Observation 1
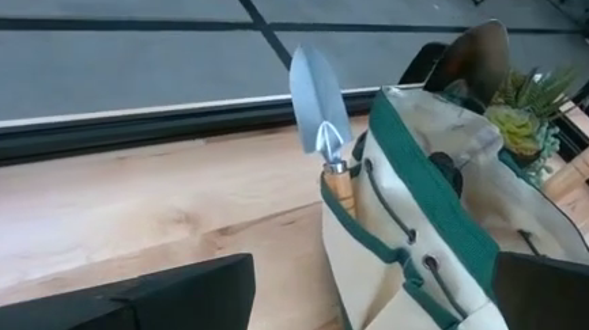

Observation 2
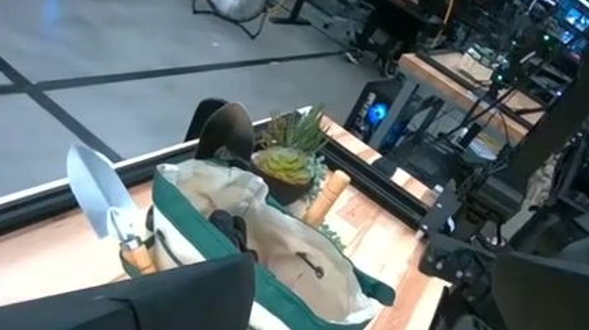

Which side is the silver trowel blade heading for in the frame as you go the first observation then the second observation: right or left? Left
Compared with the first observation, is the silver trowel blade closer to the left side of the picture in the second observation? Yes
